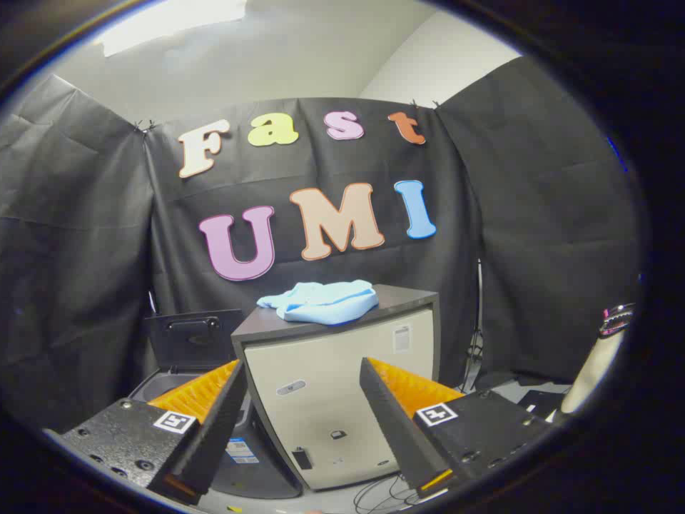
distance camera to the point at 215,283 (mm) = 810
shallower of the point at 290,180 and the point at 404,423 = point at 404,423
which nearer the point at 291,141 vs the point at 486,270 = point at 291,141
